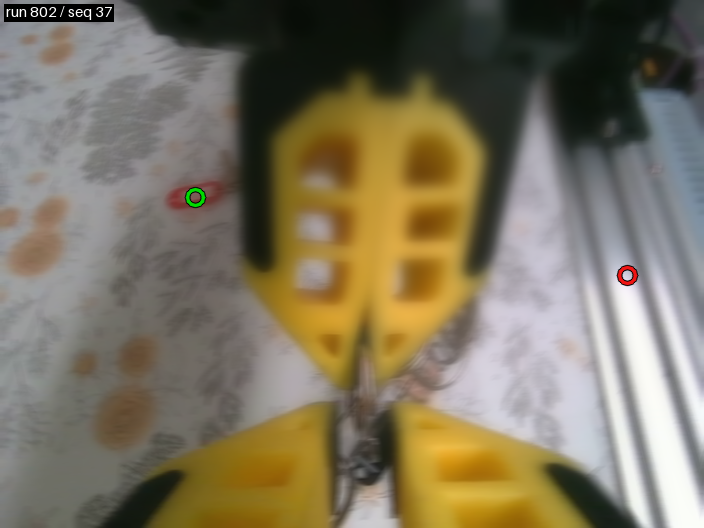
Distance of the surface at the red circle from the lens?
31.0 centimetres

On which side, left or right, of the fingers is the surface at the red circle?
Right

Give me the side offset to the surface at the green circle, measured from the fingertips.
14.2 centimetres left

